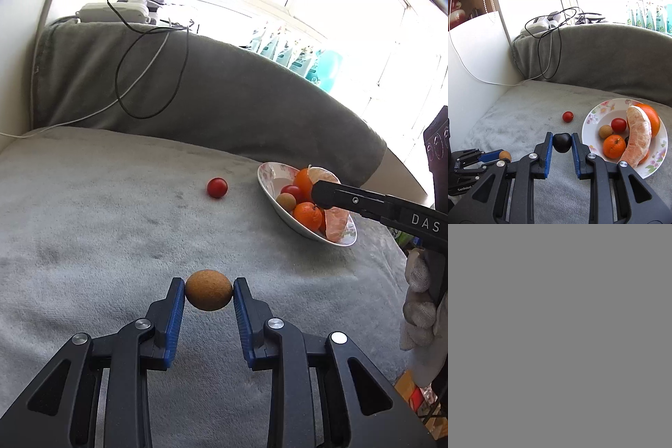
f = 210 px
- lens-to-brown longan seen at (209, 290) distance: 111 millimetres
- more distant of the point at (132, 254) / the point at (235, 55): the point at (235, 55)
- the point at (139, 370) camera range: 58 millimetres
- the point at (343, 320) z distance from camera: 185 millimetres
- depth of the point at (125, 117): 302 millimetres
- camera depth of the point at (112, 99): 274 millimetres
